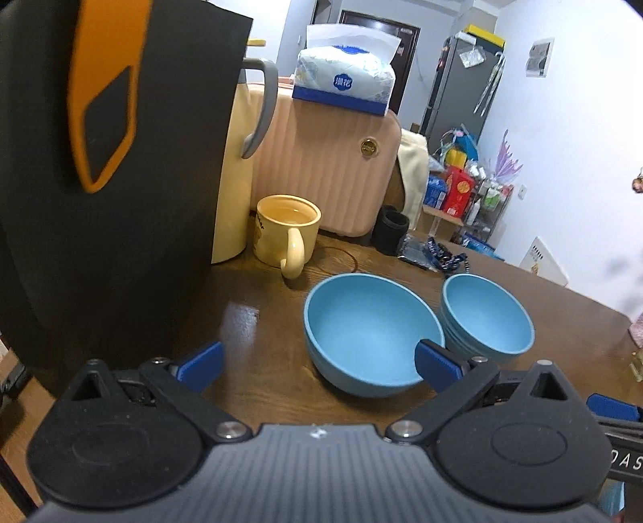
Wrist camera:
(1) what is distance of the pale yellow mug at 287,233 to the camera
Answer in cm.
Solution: 40.8
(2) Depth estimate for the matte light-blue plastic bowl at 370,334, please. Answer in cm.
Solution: 36.0
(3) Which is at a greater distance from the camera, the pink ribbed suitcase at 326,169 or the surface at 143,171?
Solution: pink ribbed suitcase at 326,169
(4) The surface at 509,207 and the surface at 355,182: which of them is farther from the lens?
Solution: surface at 509,207
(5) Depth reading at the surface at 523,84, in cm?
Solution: 168.7
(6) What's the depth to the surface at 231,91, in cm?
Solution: 25.6
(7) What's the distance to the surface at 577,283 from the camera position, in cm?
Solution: 98.2
